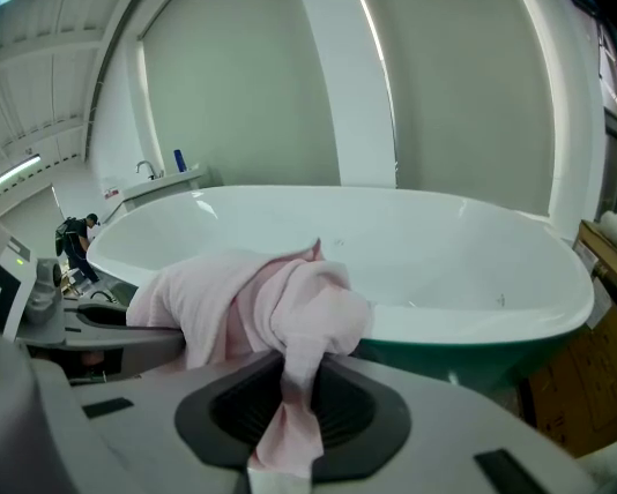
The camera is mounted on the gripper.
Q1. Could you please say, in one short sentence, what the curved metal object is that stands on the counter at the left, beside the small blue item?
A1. It appears to be a faucet.

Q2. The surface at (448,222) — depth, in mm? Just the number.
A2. 513

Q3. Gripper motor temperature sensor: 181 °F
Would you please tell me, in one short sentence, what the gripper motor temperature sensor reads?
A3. The gripper motor temperature sensor reads 181 °F.

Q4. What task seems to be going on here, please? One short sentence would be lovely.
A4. The gripper seems to be wiping down a bathtub with a pink cloth.

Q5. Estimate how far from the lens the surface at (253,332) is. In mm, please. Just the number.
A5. 100

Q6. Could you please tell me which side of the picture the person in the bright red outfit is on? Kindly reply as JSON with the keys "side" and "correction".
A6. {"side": "left", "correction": "The person on the left is wearing dark clothing, not a bright red outfit."}

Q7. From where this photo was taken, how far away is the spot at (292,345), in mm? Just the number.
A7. 89

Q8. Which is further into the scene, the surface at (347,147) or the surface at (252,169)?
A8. surface at (252,169)

